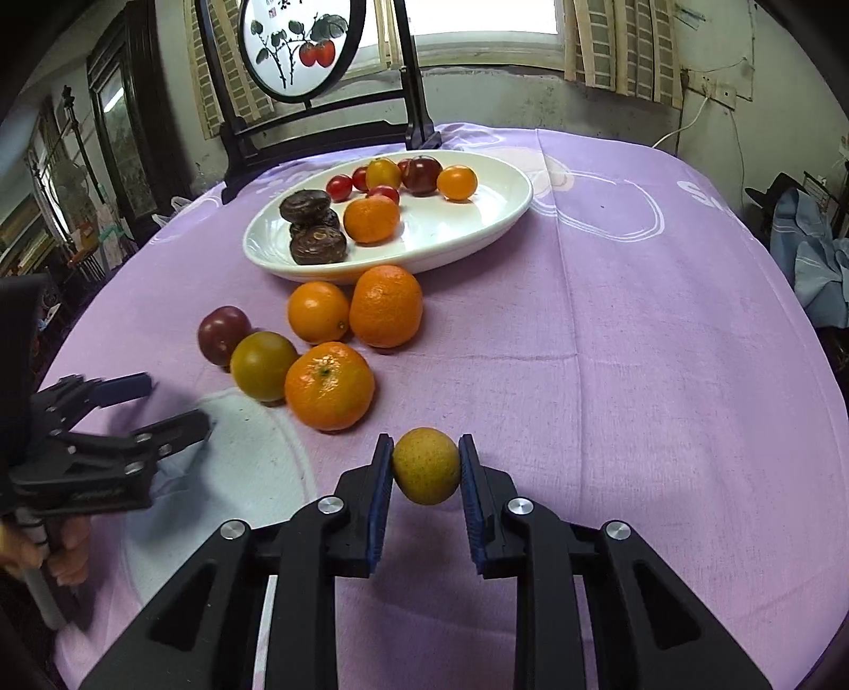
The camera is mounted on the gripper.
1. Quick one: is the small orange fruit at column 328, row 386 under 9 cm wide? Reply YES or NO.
YES.
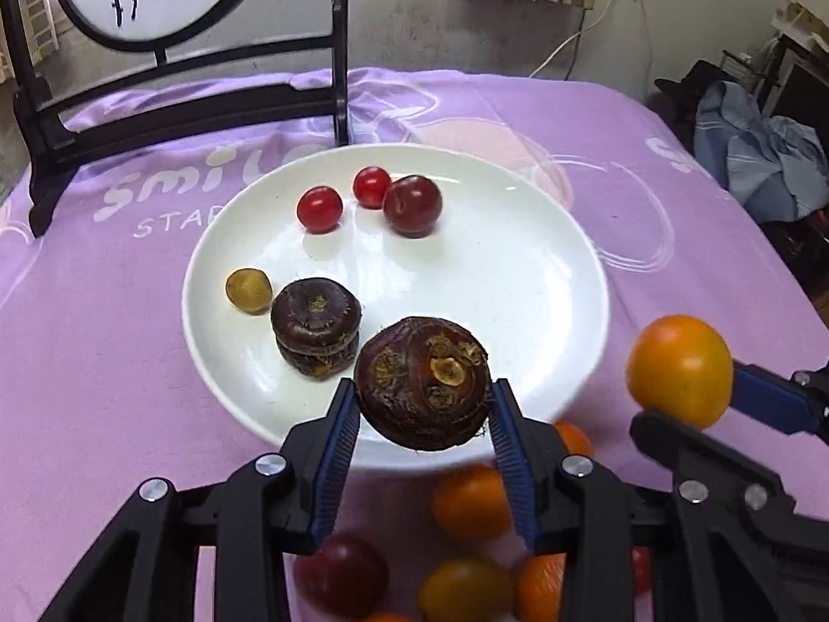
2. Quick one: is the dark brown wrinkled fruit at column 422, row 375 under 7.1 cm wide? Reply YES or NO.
YES.
